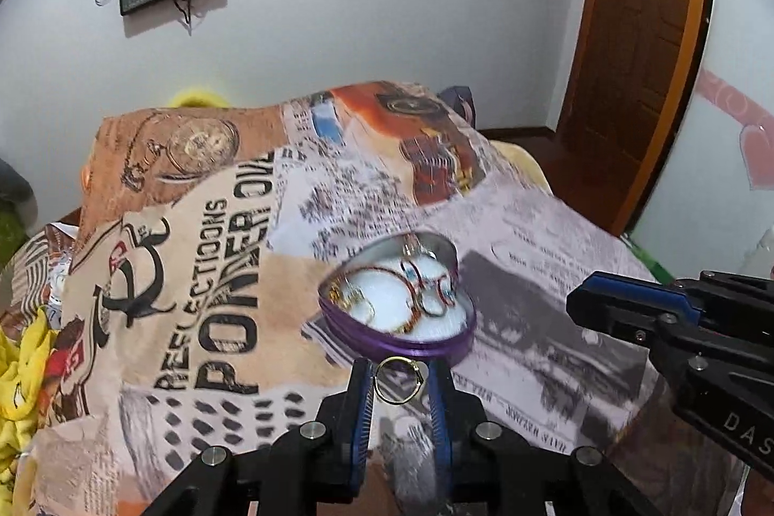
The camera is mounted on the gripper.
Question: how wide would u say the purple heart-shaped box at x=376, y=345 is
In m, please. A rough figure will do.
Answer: About 0.09 metres, judging by the image.

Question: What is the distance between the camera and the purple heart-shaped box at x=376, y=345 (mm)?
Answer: Approximately 190 millimetres.

